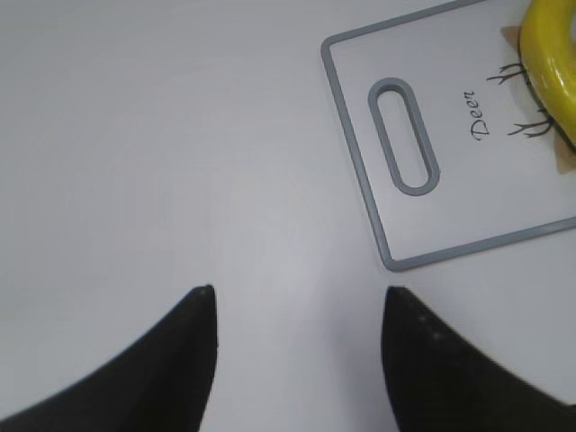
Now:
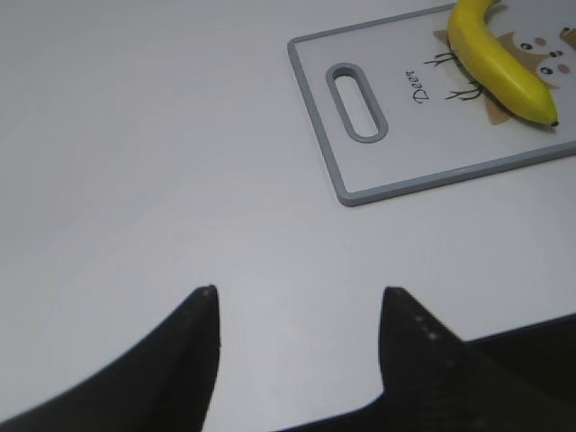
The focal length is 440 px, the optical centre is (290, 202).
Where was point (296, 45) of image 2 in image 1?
[332, 48]
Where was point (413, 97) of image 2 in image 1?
[471, 131]
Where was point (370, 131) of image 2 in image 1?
[419, 180]
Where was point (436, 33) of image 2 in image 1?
[504, 31]
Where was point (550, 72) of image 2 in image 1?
out of view
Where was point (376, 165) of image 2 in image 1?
[425, 225]
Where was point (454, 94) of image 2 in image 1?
[518, 127]
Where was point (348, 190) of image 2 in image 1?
[393, 256]
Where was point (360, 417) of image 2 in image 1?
out of view
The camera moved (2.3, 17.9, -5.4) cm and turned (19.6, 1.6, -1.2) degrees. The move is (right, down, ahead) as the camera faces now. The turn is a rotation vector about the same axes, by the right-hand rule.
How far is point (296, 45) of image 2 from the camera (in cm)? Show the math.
Match in image 1: (332, 48)
Lens distortion: small
With the camera's turn undone = (332, 48) rotated by (-19.6, -1.6, 1.2) degrees = (319, 205)
Disparity in y = 205 - 45 = 160 px
Pixels from centre = 205 - 202 = 3 px
Depth = (focal length × move down - pixels from centre × move ahead) / disparity = (440 × 17.9 - 3 × (-5.4)) / 160 = (7876 - (-16.2)) / 160 = 7892.2 / 160 = 49.3 cm
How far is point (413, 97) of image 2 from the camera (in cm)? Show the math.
Match in image 1: (471, 131)
Lens distortion: small
With the camera's turn undone = (471, 131) rotated by (-19.6, -1.6, 1.2) degrees = (457, 287)
Disparity in y = 287 - 97 = 190 px
Pixels from centre = 287 - 202 = 85 px
Depth = (focal length × move down - pixels from centre × move ahead) / disparity = (440 × 17.9 - 85 × (-5.4)) / 190 = (7876 - (-459)) / 190 = 8335 / 190 = 43.9 cm
